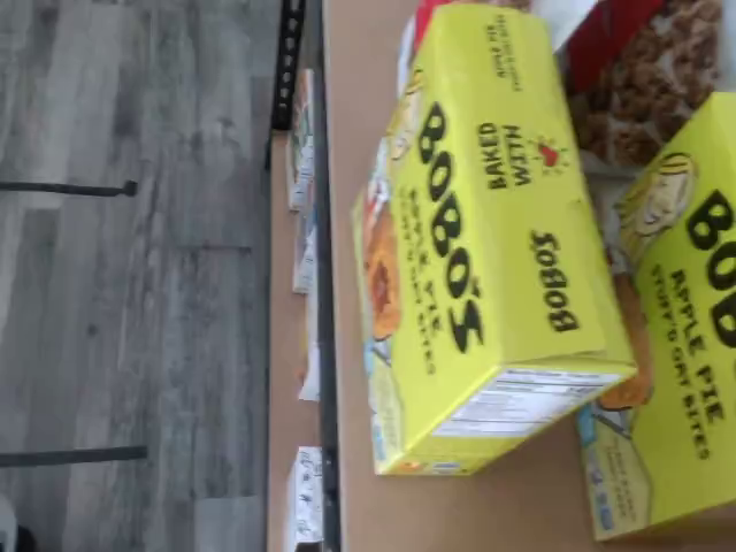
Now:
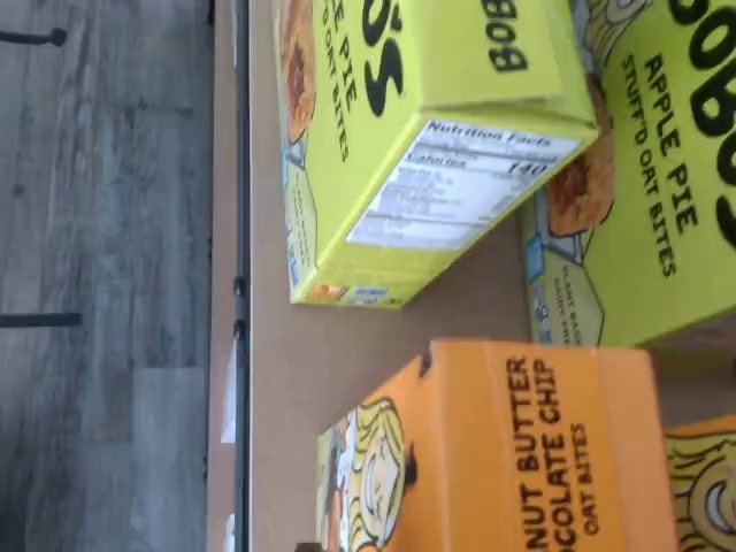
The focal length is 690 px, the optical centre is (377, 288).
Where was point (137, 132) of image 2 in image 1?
[200, 272]
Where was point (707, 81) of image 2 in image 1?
[723, 300]
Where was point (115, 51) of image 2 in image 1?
[181, 199]
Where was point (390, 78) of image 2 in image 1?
[472, 329]
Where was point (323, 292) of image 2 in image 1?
[406, 467]
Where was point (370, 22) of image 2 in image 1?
[453, 279]
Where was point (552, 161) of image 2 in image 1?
[600, 385]
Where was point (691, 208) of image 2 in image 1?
[718, 404]
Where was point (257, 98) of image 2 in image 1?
[340, 292]
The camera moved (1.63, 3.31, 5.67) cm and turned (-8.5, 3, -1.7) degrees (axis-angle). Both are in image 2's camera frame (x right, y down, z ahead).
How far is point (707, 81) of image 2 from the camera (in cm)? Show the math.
Same point in image 1: (723, 300)
Lens distortion: small
Without the rotation = (723, 300) rotated by (8.5, -3, 1.7) degrees = (682, 208)
Shift in y = 208 - 81 = 127 px
Pixels from centre = 208 - 288 = -80 px
Depth = (focal length * move down - pixels from centre * move ahead) / shift = (690 * 3.31 - (-80) * 5.67) / 127 = (2283.9 - (-453.6)) / 127 = 2737.5 / 127 = 21.6 cm
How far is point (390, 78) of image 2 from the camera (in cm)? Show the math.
Same point in image 1: (472, 329)
Lens distortion: small
Without the rotation = (472, 329) rotated by (8.5, -3, 1.7) degrees = (436, 229)
Shift in y = 229 - 78 = 151 px
Pixels from centre = 229 - 288 = -59 px
Depth = (focal length * move down - pixels from centre * move ahead) / shift = (690 * 3.31 - (-59) * 5.67) / 151 = (2283.9 - (-334.53)) / 151 = 2618.43 / 151 = 17.3 cm
